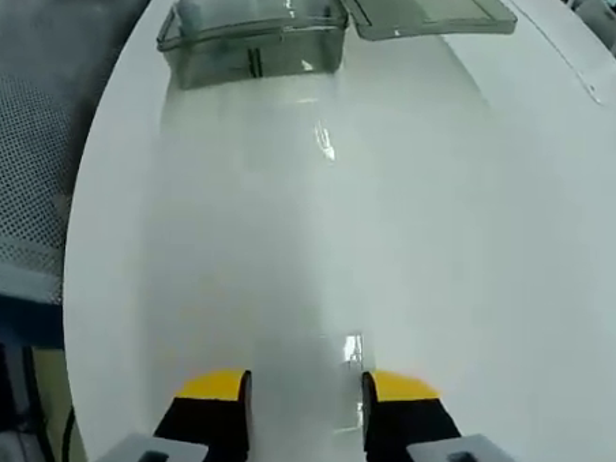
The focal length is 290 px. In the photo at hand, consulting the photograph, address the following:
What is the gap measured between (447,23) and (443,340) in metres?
0.187

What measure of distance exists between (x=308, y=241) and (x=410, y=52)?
0.184 meters

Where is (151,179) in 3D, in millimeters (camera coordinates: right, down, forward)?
(-91, -31, 150)

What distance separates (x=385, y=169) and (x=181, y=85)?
14.6 cm

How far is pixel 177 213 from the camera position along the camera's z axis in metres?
0.143

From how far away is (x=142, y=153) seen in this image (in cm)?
15.6

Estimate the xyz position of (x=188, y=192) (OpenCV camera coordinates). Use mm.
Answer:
(-65, -21, 147)

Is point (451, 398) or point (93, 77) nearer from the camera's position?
point (451, 398)

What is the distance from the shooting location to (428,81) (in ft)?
0.599

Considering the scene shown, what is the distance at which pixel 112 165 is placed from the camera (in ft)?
0.503

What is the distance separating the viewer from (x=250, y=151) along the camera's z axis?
0.511 feet

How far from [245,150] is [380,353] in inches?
5.05

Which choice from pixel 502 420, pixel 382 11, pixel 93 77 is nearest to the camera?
pixel 502 420

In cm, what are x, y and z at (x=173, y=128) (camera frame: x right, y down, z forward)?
(-8.5, -6.6, 16.2)

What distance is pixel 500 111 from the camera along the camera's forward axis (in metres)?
0.179

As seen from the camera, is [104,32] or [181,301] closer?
[181,301]

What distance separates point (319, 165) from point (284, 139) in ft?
0.087

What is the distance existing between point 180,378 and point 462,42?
1.146 ft

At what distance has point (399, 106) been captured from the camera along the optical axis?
0.171 m

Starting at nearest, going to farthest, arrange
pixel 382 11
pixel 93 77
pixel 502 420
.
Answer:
1. pixel 502 420
2. pixel 382 11
3. pixel 93 77

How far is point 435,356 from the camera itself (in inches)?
4.82

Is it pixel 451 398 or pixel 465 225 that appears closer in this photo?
pixel 451 398

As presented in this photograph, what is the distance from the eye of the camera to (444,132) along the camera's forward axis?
0.166 metres
